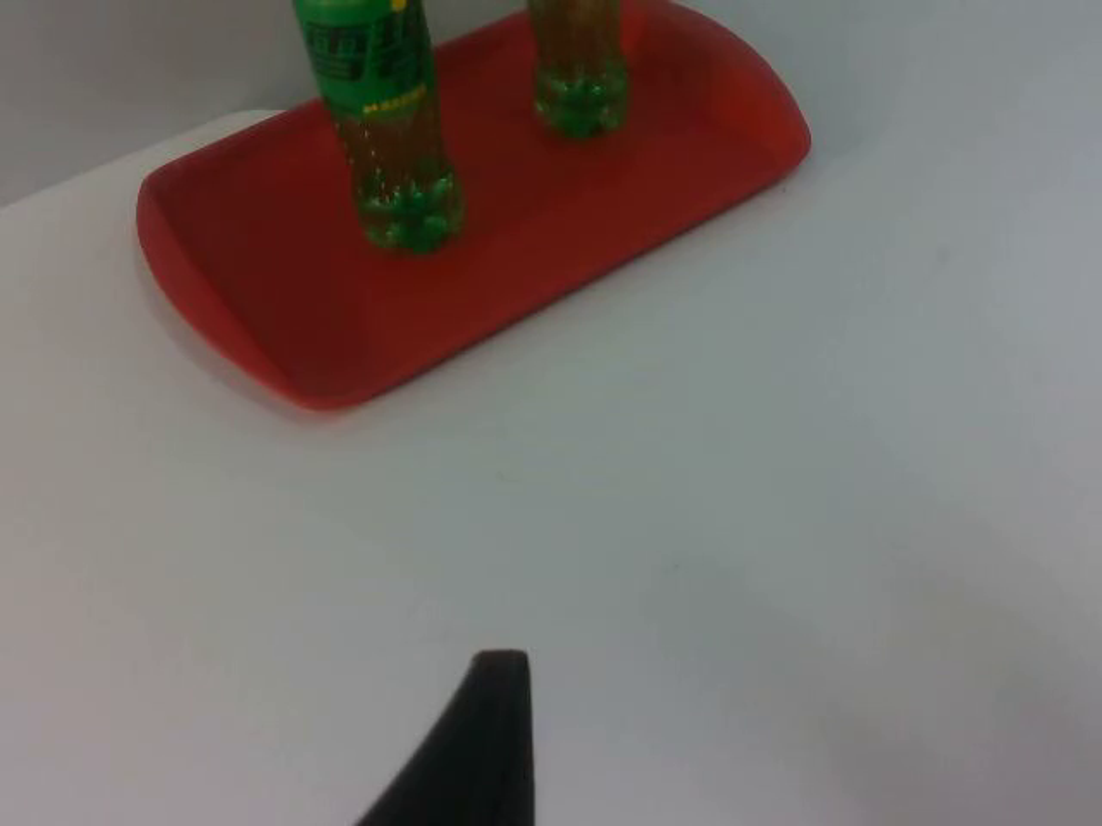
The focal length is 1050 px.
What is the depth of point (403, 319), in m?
0.577
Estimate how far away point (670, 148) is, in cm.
65.5
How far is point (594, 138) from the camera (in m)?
0.669
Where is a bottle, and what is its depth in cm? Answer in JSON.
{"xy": [369, 47], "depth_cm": 50.6}
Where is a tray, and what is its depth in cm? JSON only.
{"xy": [253, 245], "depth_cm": 63.0}
